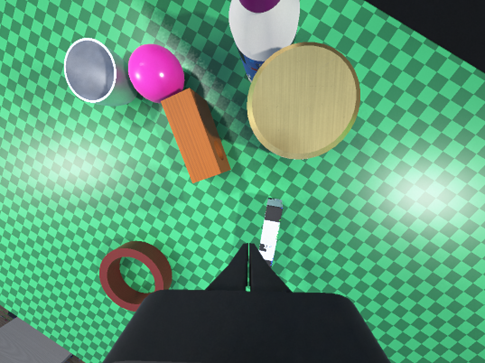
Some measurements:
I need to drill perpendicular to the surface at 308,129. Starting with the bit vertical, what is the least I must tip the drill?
0°
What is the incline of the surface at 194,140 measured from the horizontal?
0°
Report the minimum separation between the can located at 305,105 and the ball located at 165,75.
9.1 centimetres
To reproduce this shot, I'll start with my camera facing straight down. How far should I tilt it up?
12°
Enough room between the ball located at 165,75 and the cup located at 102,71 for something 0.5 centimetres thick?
yes
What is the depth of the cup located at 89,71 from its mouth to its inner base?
4.5 centimetres
